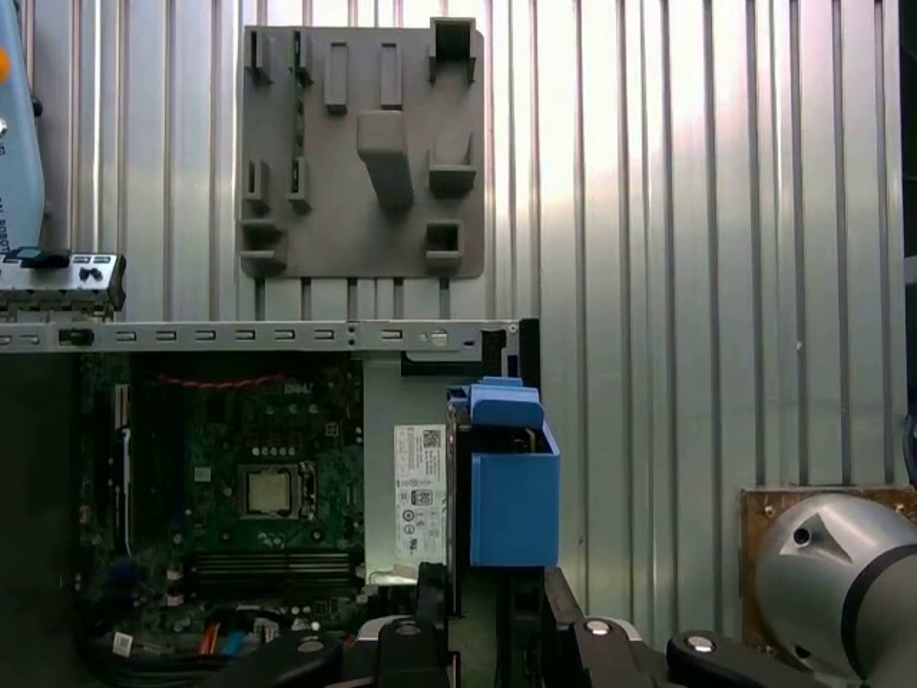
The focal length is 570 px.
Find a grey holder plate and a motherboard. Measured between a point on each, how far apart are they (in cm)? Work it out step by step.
Grey holder plate: pixel (317, 218), depth ≈ 48.2 cm
Motherboard: pixel (221, 459), depth ≈ 46.4 cm
Gap in the image plane ≈ 21.5 cm
Depth gap = 48.2 - 46.4 = 1.8 cm
Total distance = √(gap in the image plane² + depth gap²) = √(21.5² + 1.8²) = 21.6 cm
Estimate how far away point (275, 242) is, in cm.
46.7
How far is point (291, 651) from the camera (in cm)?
10.0
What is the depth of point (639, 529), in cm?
49.5
